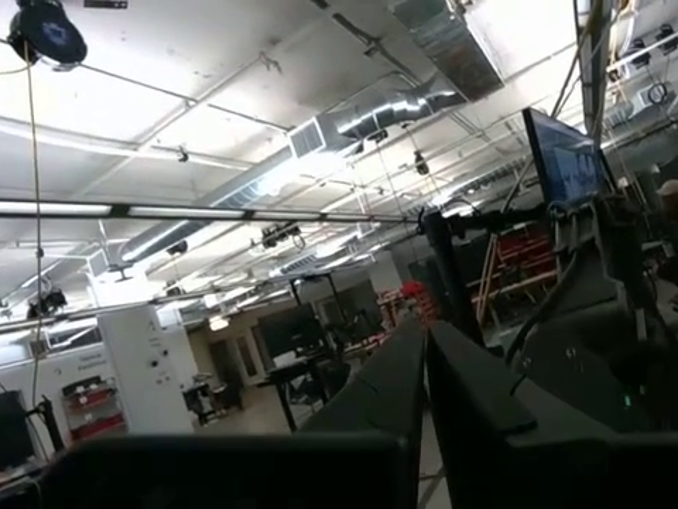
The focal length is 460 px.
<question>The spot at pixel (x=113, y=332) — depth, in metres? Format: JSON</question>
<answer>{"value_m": 4.575}</answer>
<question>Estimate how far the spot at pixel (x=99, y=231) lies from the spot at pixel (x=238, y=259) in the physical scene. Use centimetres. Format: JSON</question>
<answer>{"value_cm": 137.3}</answer>
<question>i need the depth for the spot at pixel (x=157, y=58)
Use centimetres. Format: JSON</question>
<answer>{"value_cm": 276.4}</answer>
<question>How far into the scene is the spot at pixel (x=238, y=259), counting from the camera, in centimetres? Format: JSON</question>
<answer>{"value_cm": 524.0}</answer>
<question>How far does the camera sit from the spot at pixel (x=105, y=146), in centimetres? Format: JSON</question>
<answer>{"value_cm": 327.3}</answer>
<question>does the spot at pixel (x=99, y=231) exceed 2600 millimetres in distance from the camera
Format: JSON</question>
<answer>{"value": true}</answer>
